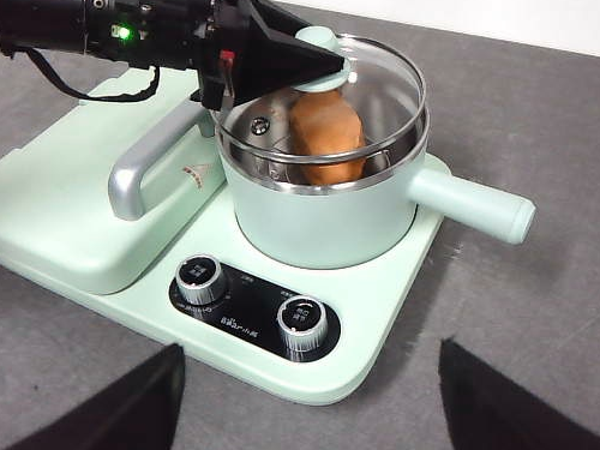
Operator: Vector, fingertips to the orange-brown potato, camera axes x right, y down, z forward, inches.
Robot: (0.4, -4.1, 10.2)
